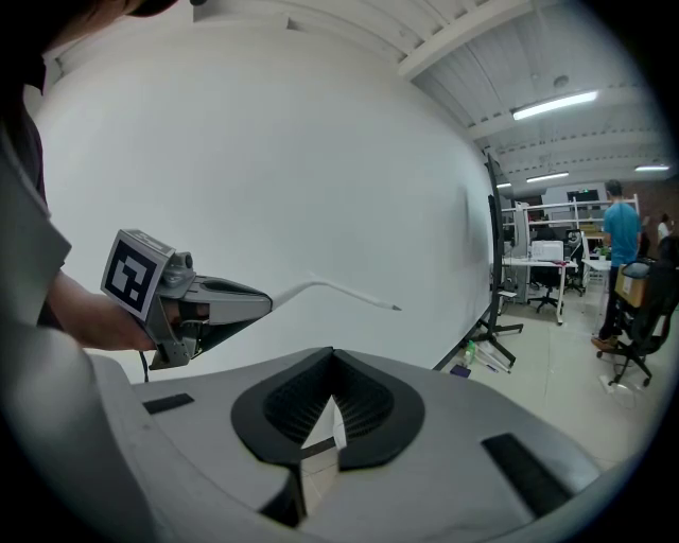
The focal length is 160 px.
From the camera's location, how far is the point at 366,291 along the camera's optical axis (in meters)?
0.402

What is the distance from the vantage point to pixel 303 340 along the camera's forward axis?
0.341 metres

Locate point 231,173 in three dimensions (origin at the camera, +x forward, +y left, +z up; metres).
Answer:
(0.259, 0.217, 0.197)

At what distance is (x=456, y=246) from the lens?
565 millimetres

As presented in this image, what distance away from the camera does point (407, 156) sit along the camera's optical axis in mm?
421

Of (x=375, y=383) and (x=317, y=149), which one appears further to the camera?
(x=317, y=149)

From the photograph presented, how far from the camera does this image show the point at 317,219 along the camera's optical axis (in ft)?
1.115

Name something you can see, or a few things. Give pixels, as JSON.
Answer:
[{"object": "squeegee", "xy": [342, 290]}]

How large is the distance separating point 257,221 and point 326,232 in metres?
0.147

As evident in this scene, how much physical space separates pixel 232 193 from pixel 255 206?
5.3cm

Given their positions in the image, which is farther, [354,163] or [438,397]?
[354,163]

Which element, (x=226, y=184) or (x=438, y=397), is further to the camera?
(x=226, y=184)

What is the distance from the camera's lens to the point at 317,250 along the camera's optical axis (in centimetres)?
34.5

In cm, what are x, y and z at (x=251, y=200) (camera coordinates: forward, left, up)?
(28.2, 17.4, 13.9)

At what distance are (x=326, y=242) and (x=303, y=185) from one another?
0.445 feet

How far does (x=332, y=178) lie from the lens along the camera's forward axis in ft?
1.129

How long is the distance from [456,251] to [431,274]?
195 mm

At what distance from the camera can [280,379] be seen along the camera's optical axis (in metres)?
0.060
